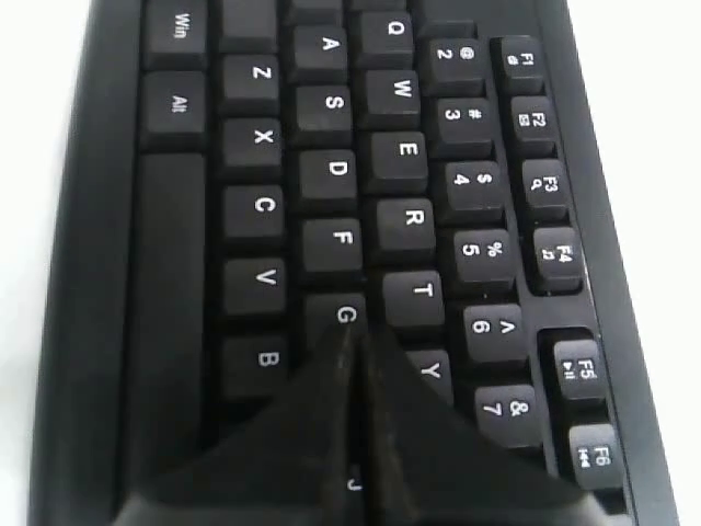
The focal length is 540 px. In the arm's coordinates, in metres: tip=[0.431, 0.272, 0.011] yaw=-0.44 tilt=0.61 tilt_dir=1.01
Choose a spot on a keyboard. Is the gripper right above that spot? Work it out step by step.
Keyboard: pixel (292, 169)
Going straight down, the gripper lands at: (354, 391)
Error right in the image ≈ -0.017 m
Error up in the image ≈ 0.054 m
Image right, in the arm's axes = (cos(yaw), sin(yaw)) = (cos(-0.44), sin(-0.44)) = (0.905, -0.426)
Image up, in the arm's axes = (-sin(yaw), cos(yaw)) = (0.426, 0.905)
Move = error right × image right + error up × image up = -0.017 × (0.905, -0.426) + 0.054 × (0.426, 0.905) = (0.008, 0.056) m
Goal = tip + move = (0.431, 0.272) + (0.008, 0.056) = (0.439, 0.328) m
Length of the move = √(0.008² + 0.056²) = 0.057 m
Lined up (within 0.02 m)? 0.057 ≥ 0.02, so no
